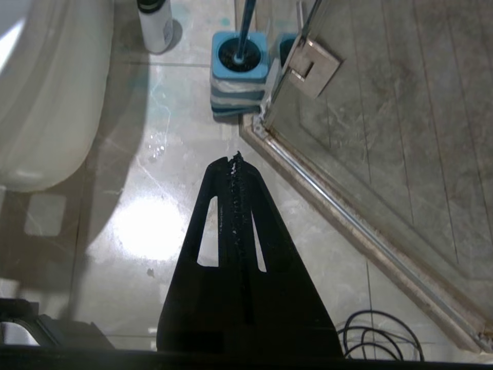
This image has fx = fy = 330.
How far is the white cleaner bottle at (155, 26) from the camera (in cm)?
73.5
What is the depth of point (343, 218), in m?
0.63
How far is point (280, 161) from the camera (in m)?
0.67
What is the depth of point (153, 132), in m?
0.72
